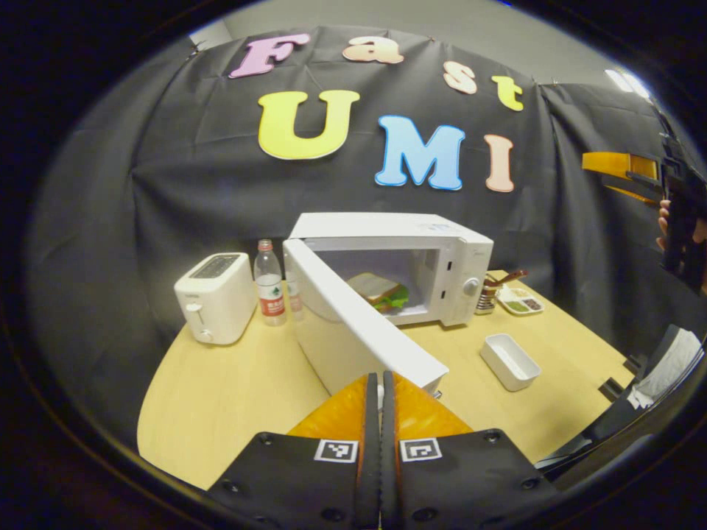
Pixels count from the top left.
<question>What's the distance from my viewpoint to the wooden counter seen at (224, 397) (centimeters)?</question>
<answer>33.4 centimeters</answer>
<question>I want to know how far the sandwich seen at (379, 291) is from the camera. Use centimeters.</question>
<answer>59.7 centimeters</answer>
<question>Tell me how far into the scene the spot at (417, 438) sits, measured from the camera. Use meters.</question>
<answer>0.066 meters</answer>
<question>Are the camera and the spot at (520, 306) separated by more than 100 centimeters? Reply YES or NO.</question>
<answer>NO</answer>
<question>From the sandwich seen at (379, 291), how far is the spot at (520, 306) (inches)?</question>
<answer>18.9 inches</answer>
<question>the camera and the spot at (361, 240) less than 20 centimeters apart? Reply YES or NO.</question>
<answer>NO</answer>
